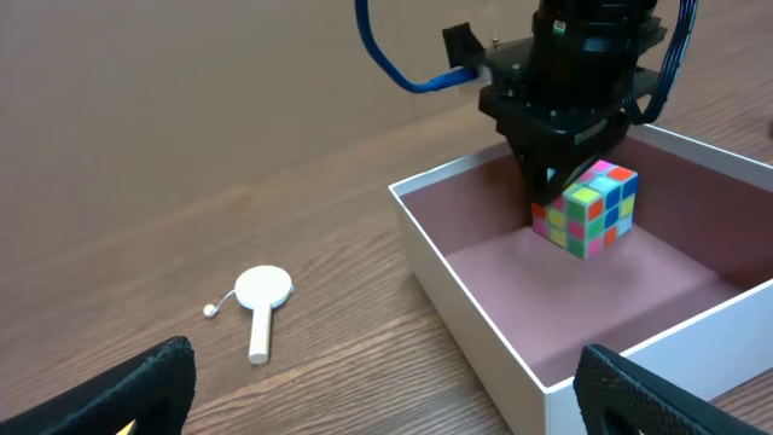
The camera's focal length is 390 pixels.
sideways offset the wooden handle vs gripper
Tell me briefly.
Best guess: 10.6 centimetres to the left.
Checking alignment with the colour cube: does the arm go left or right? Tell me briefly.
Right!
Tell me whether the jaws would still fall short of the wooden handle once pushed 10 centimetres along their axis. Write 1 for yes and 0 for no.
1
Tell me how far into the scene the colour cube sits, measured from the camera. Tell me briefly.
It's about 29.4 centimetres away.
